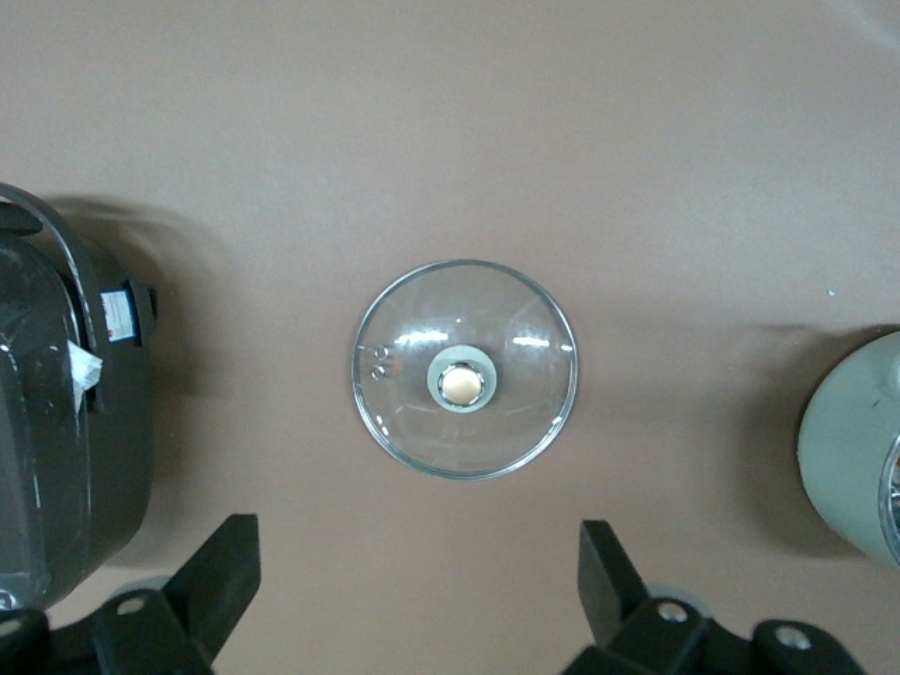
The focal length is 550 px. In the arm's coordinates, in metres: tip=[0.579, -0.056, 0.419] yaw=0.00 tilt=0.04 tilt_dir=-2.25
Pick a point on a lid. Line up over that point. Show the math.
Lid: pixel (467, 357)
Where the gripper would land: (453, 362)
Offset right in the picture: about 0.013 m
Offset up in the picture: about 0.002 m
Picture right, in the arm's axes = (cos(yaw), sin(yaw)) = (cos(0.00), sin(0.00)) = (1.000, 0.000)
Picture up, in the arm's axes = (-sin(yaw), cos(yaw)) = (0.000, 1.000)
Move = offset right * picture right + offset up * picture up = 0.013 * (1.000, 0.000) + 0.002 * (0.000, 1.000) = (0.013, 0.002) m
Goal = tip + move = (0.579, -0.056) + (0.013, 0.002) = (0.592, -0.054) m
Length of the move = sqrt(0.013^2 + 0.002^2) = 0.013 m
Already lined up (within 0.02 m)? 0.013 < 0.02, so yes
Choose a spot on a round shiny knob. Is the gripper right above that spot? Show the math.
Round shiny knob: pixel (460, 386)
Where the gripper would land: (453, 362)
Offset right in the picture: about 0.006 m
Offset up in the picture: about -0.021 m
Picture right, in the arm's axes = (cos(yaw), sin(yaw)) = (cos(0.00), sin(0.00)) = (1.000, 0.000)
Picture up, in the arm's axes = (-sin(yaw), cos(yaw)) = (0.000, 1.000)
Move = offset right * picture right + offset up * picture up = 0.006 * (1.000, 0.000) + (-0.021) * (0.000, 1.000) = (0.006, -0.021) m
Goal = tip + move = (0.579, -0.056) + (0.006, -0.021) = (0.585, -0.077) m
Length of the move = sqrt(0.006^2 + (-0.021)^2) = 0.022 m
Lined up (within 0.02 m)? 0.022 >= 0.02, so no
